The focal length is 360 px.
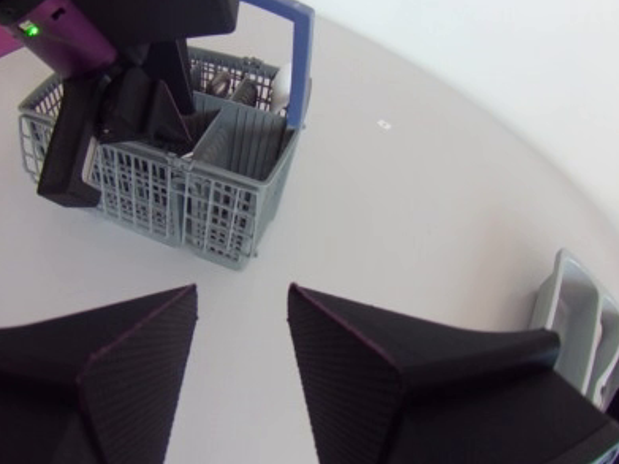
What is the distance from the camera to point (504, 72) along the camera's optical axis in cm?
57.3

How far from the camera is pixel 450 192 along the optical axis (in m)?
0.449

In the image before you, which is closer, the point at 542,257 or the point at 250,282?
the point at 250,282

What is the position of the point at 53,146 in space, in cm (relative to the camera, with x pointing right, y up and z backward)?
(-10.6, 3.4, -11.9)

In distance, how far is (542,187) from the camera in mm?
531

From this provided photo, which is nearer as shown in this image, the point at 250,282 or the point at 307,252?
the point at 250,282

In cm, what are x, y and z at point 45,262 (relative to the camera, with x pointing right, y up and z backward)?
(-23.4, -3.3, -26.0)

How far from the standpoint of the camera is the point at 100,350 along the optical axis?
4.2 cm

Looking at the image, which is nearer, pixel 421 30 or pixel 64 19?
pixel 64 19

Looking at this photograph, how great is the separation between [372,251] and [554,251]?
0.315 meters

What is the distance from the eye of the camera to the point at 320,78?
53.8cm

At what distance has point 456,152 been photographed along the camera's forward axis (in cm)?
51.0

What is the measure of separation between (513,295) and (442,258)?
0.358ft

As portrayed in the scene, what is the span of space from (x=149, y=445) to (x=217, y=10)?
12.9cm

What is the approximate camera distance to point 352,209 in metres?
0.388

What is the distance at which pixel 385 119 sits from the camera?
0.511m

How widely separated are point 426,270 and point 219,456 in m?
0.264

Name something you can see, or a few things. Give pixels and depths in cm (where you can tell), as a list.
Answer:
- basket (212, 200): 22.9 cm
- organizer (584, 328)
